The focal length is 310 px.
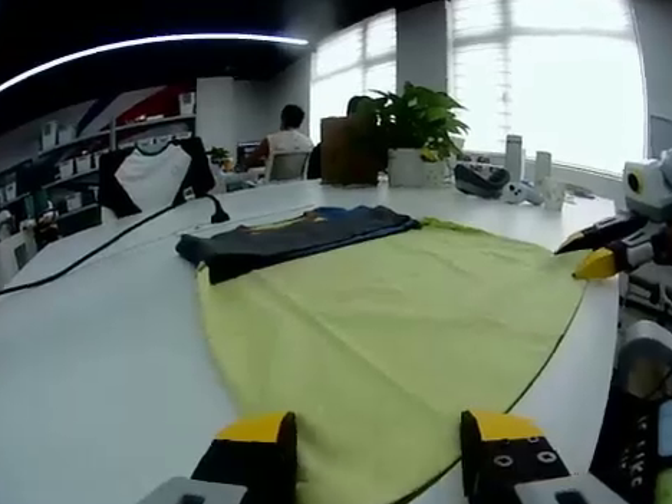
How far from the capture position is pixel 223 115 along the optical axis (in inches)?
184.56

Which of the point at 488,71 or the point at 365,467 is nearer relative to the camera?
the point at 365,467

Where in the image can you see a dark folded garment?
[293,239]

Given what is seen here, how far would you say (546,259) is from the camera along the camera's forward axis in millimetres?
284

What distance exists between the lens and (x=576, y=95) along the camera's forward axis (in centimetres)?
149.4

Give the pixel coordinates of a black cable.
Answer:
(99,244)

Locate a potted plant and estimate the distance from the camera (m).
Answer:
(415, 127), 0.886 m

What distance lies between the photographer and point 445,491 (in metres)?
0.08

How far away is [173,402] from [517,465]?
0.507ft

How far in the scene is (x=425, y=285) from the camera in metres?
0.24

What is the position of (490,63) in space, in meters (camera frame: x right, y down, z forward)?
(1.245, -1.689, 2.004)

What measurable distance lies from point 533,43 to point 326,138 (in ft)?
6.94

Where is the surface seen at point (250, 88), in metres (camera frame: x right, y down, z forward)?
(-1.687, -3.057, 4.919)

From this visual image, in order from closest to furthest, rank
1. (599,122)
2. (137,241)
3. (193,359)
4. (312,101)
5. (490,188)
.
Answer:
(193,359), (137,241), (490,188), (599,122), (312,101)

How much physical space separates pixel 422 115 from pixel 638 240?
2.555ft

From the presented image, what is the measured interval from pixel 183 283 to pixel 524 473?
0.30 meters

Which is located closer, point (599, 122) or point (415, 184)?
point (415, 184)

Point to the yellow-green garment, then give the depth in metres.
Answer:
[394, 320], 0.191 metres

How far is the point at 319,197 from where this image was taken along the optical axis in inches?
29.88

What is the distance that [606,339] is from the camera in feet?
0.45

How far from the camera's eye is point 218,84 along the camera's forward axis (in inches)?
177.72
